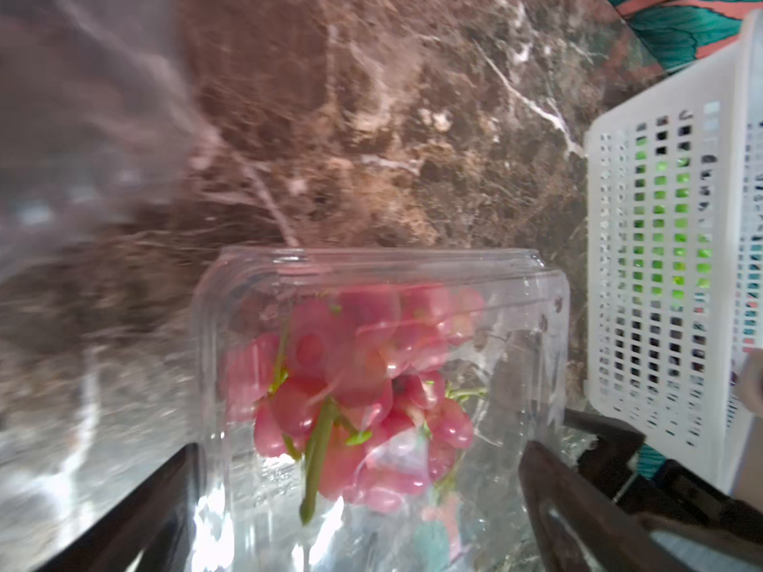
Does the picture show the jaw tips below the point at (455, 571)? no
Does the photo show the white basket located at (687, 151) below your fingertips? no
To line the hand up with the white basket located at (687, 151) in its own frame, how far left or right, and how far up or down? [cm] right: 24.1, up: 5.9
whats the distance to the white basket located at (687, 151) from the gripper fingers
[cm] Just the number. 31.1
